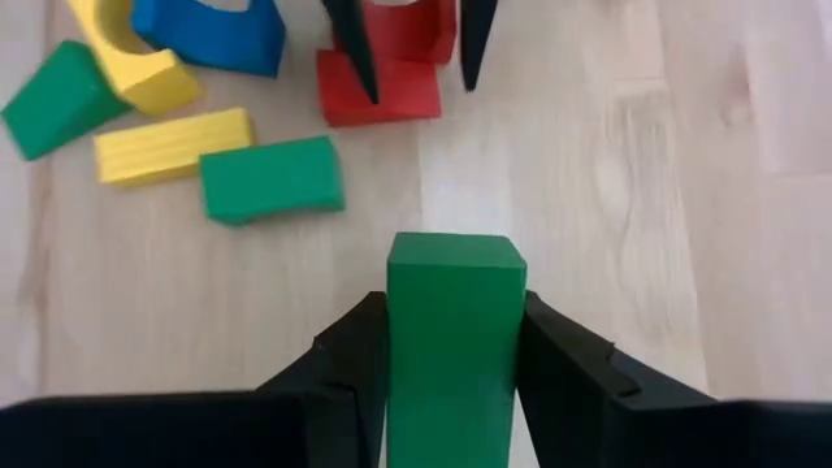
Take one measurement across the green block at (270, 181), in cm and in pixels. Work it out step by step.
Actual size ≈ 3.2 cm
Opposite edges: (265, 145), (276, 214)
Size in pixels = √((276 - 265)² + (214 - 145)²) = 70 px
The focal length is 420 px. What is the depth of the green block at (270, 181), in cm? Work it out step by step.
Depth = focal length · actual size / size in pixels = 420 · 3.2 / 70 = 19.2 cm
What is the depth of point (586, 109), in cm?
22.4
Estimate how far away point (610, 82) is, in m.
0.226
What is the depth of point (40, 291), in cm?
20.4
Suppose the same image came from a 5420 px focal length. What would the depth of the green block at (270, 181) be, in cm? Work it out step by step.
Depth = focal length · actual size / size in pixels = 5420 · 3.2 / 70 = 247.8 cm
